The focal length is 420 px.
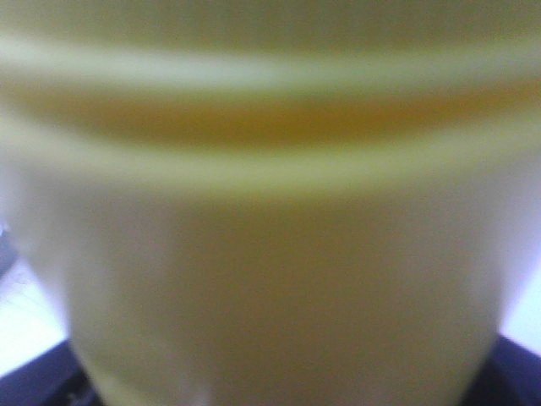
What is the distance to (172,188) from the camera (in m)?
0.290

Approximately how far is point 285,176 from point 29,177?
17.7 cm

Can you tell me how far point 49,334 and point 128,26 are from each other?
0.528ft

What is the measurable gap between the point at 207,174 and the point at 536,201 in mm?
221

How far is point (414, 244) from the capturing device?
0.766ft

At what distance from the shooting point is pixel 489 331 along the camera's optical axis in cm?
19.2

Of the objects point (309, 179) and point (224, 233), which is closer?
point (224, 233)

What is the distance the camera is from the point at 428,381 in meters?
0.085

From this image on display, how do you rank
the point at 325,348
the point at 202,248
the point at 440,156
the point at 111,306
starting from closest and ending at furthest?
the point at 325,348 < the point at 111,306 < the point at 202,248 < the point at 440,156

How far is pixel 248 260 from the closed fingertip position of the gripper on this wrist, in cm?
10.0

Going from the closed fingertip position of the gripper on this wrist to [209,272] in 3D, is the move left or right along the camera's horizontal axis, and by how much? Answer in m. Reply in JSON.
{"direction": "left", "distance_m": 0.032}

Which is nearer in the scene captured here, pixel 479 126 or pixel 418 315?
pixel 418 315

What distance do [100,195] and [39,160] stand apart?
62 mm

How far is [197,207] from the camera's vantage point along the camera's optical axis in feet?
0.885

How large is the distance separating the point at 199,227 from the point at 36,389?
0.182 metres

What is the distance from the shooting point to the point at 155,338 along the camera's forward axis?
100 mm

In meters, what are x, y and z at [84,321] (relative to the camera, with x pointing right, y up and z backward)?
(-0.083, -0.058, -0.189)

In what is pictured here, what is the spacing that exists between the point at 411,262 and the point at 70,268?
182 mm

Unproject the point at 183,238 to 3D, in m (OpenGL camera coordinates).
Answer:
(-0.048, -0.026, -0.236)

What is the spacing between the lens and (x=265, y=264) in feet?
0.693

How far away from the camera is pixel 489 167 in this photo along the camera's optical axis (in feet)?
0.942

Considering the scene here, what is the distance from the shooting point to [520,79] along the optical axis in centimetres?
31.5

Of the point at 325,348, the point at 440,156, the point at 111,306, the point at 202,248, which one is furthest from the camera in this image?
the point at 440,156

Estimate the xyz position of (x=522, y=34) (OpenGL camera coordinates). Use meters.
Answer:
(0.185, 0.115, -0.304)

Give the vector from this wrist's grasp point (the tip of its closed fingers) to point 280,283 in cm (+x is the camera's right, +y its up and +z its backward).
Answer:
(0.3, -0.9, -7.2)

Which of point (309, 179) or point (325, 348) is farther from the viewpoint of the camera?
point (309, 179)

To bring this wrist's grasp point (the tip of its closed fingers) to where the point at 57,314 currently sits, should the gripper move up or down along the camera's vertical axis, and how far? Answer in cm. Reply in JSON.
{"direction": "down", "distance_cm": 2.1}
